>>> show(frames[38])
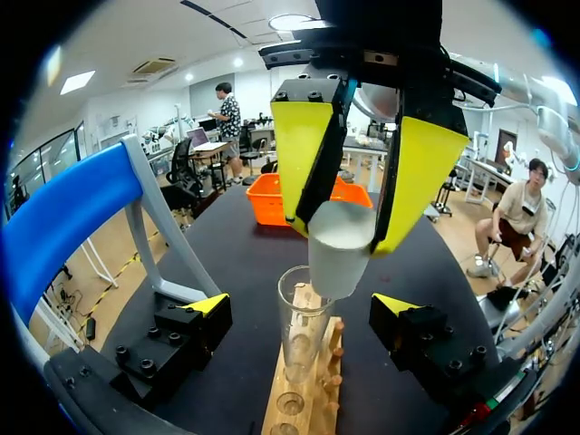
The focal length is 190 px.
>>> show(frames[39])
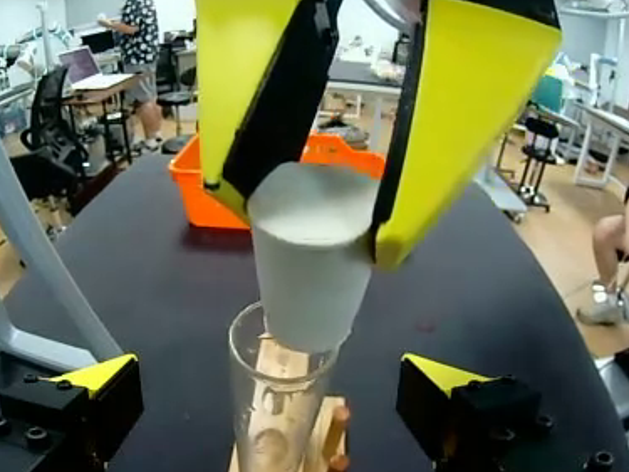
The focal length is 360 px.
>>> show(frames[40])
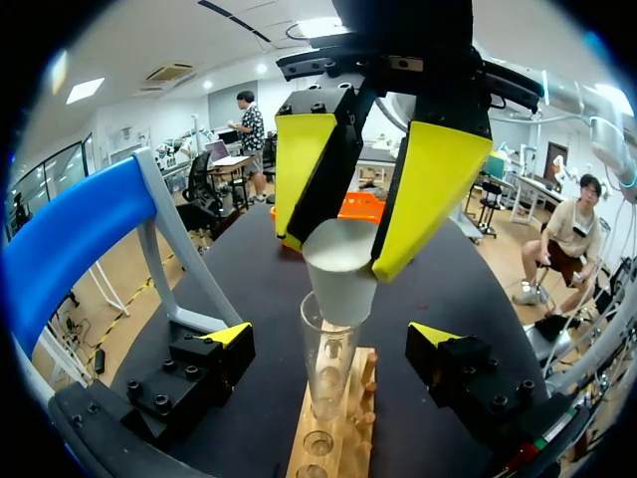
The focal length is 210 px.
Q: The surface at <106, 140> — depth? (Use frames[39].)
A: roughly 2.19 m
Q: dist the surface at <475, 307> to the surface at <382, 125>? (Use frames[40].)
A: roughly 5.03 m
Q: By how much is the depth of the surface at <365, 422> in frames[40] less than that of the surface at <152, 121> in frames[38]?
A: 3.15 m
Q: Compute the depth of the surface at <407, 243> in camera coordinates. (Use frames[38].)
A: roughly 0.41 m
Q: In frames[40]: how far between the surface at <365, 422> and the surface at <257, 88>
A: roughly 6.04 m
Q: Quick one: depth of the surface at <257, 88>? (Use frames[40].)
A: roughly 4.01 m
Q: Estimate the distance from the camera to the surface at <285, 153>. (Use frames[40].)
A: roughly 0.09 m
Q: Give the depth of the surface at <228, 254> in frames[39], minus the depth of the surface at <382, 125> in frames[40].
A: -3.82 m
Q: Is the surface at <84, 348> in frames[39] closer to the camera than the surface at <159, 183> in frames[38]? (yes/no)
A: yes
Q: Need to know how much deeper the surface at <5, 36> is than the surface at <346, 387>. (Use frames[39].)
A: roughly 2.62 m
